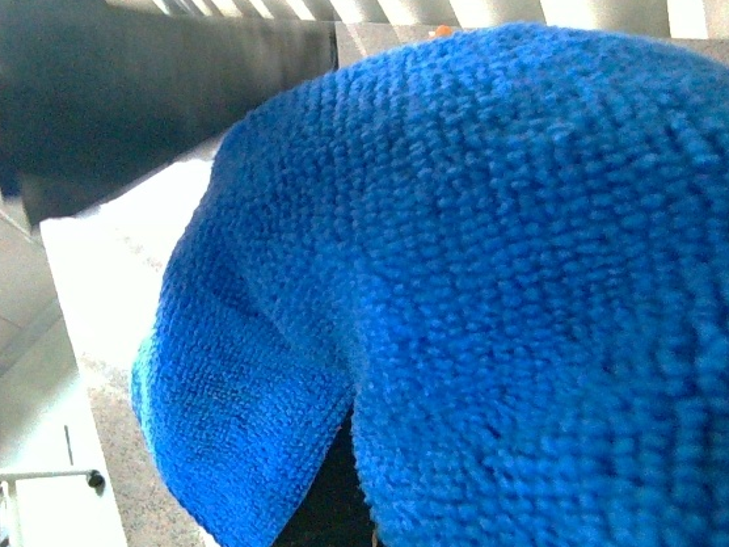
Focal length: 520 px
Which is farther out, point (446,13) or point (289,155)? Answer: point (446,13)
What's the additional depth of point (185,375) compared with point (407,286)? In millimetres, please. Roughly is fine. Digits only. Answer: 37
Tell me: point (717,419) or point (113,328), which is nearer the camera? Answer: point (717,419)
